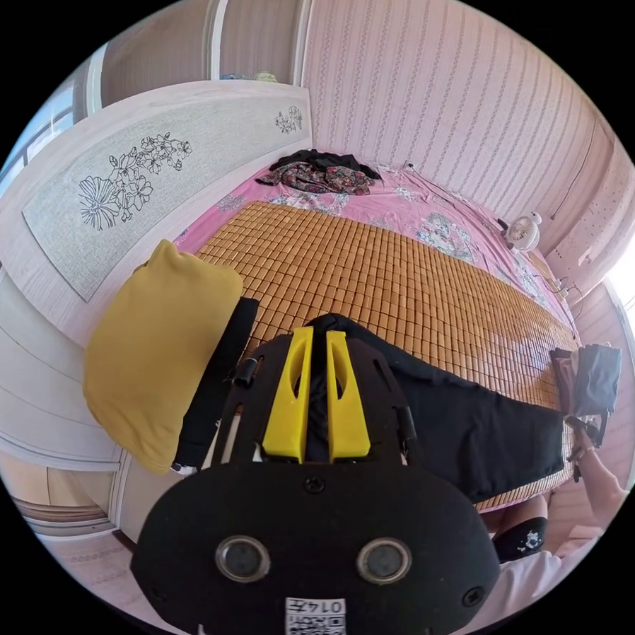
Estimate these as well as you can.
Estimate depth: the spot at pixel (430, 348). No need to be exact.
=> 28 centimeters
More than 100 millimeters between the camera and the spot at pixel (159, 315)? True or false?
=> true
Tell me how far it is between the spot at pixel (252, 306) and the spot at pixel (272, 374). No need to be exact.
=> 18 centimeters
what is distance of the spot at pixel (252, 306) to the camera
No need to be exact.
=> 25 centimeters
